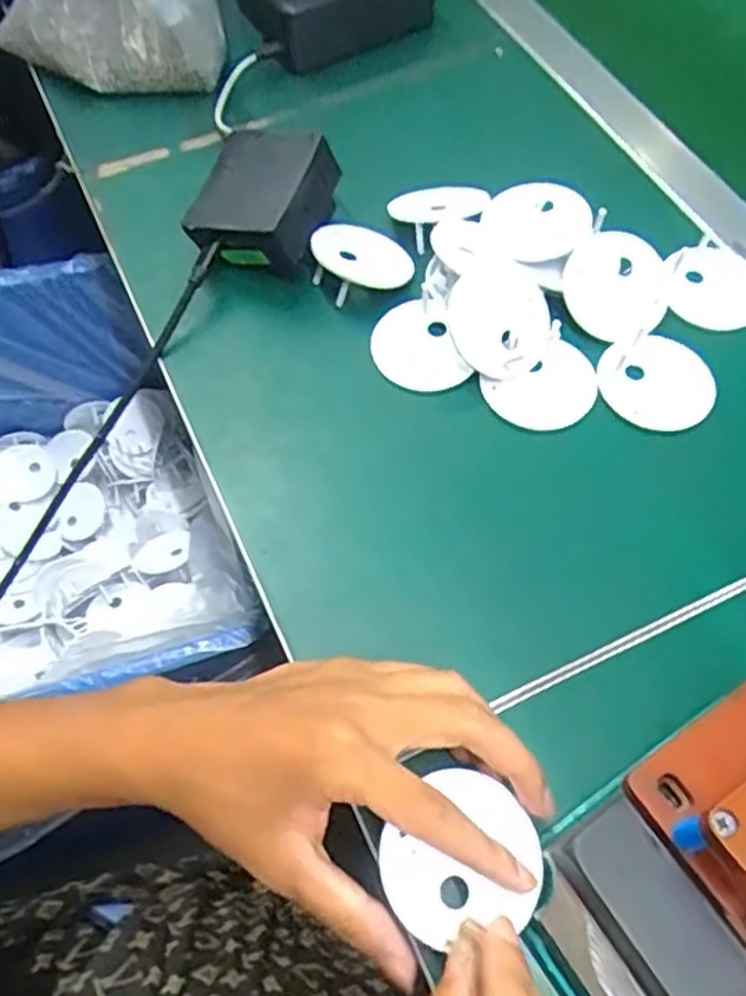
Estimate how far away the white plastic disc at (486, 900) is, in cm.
29.9
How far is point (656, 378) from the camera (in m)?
0.432
